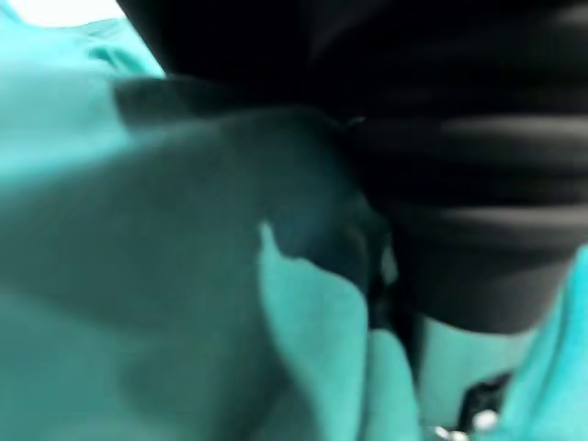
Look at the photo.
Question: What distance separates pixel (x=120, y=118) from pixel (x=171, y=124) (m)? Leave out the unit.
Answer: 0.012

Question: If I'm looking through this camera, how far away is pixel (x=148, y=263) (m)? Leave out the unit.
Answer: 0.064

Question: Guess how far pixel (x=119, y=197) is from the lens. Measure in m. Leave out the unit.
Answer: 0.066

